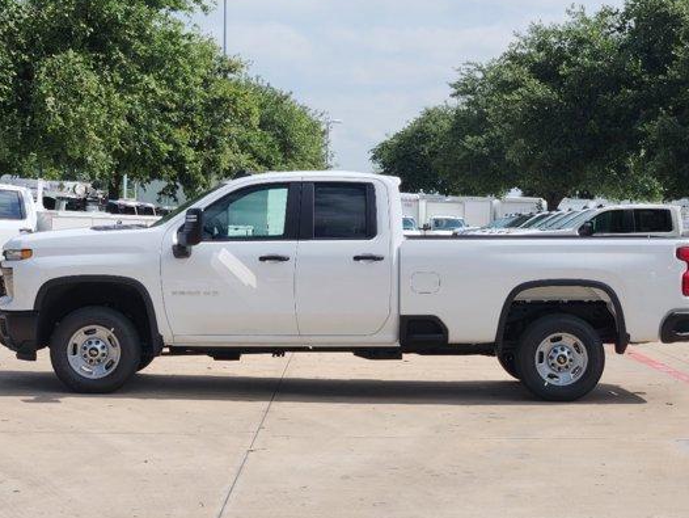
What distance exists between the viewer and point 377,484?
8.16 meters

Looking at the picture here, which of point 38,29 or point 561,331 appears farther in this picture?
point 38,29

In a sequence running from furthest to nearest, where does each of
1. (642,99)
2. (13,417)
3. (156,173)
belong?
(156,173), (642,99), (13,417)

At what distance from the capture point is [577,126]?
96.8 feet

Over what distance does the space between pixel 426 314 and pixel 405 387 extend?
5.06 feet

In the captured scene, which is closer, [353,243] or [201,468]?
[201,468]

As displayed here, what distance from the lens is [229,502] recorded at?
7570mm

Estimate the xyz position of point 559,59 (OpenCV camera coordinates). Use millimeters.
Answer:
(5197, -4801, 32464)

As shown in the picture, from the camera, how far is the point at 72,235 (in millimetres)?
11739

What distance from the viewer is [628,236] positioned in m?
11.9

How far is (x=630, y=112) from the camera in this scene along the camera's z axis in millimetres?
28187

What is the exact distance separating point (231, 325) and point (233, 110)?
4045 centimetres

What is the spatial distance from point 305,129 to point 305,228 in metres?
67.4

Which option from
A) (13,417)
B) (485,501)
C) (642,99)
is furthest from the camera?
(642,99)

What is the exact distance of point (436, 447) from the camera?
31.1ft

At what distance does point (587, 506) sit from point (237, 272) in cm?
480

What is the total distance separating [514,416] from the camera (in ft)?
36.2

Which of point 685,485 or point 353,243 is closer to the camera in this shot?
point 685,485

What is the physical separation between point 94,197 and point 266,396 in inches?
1679

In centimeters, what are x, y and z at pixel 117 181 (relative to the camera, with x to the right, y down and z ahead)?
(-883, -300, 5238)

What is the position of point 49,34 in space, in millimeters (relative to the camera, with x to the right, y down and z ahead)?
(-6166, -4675, 28180)

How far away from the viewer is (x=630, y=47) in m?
29.1

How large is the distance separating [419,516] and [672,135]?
1971cm
